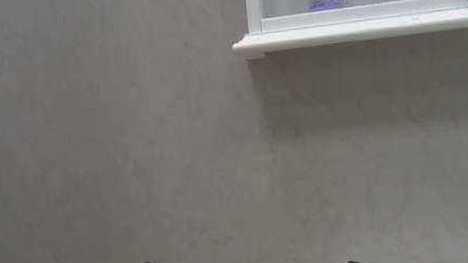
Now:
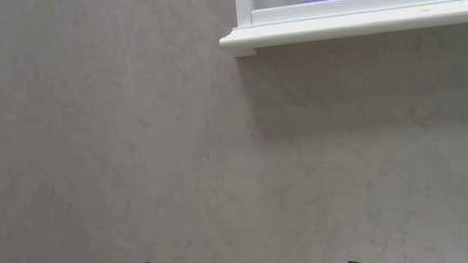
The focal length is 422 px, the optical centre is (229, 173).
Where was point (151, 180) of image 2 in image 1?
[169, 172]
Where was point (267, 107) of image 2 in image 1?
[275, 106]
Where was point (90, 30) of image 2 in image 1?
[114, 36]
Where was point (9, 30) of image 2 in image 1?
[40, 36]
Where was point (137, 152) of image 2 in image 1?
[156, 147]
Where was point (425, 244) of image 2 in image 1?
[421, 231]
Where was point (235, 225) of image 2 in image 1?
[246, 213]
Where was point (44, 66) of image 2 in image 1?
[72, 69]
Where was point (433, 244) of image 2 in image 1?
[427, 231]
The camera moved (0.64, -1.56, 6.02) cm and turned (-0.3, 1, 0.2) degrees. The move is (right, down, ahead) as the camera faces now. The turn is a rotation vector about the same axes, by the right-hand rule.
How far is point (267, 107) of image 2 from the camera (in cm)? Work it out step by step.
Same point in image 1: (275, 106)
Lens distortion: small
With the camera's turn undone = (275, 106) rotated by (0.3, -1, -0.2) degrees = (267, 104)
Shift in y = 104 - 107 = -3 px, too small to triangulate
Depth by eye: about 60.6 cm
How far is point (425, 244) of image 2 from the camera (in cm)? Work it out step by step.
Same point in image 1: (421, 231)
Lens distortion: small
With the camera's turn undone = (421, 231) rotated by (0.3, -1, -0.2) degrees = (412, 228)
Shift in y = 228 - 244 = -16 px
Pixels from centre = 228 - 173 = 55 px
Depth = (focal length * move down - pixels from centre * move ahead) / shift = (422 * (-1.56) - 55 * 6.02) / (-16) = (-658.32 - 331.1) / (-16) = -989.42 / (-16) = 61.8 cm
